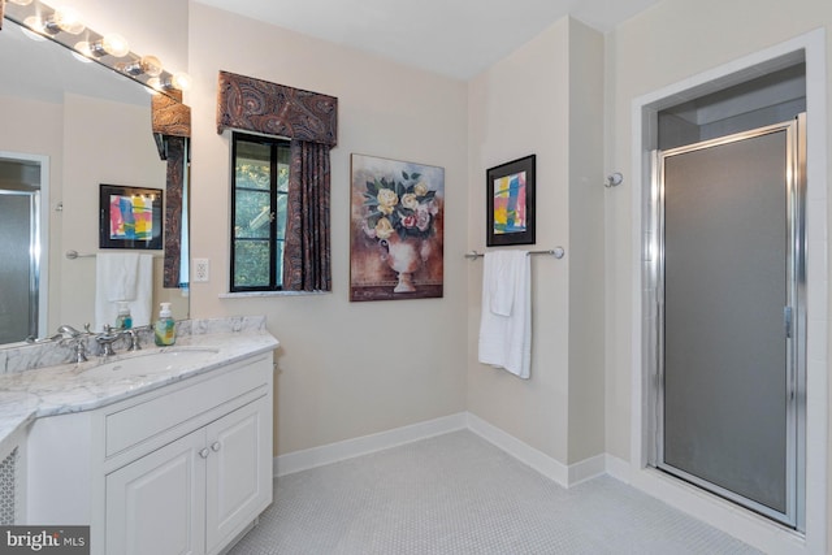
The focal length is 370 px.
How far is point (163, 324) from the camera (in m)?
1.68
